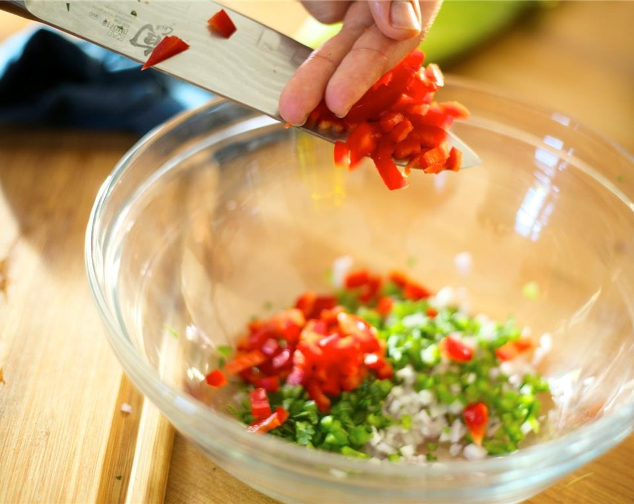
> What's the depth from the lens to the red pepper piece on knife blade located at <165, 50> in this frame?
18.3 in
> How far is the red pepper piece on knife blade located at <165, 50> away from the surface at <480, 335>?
8.7 in
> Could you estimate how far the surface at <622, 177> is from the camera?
21.0 in
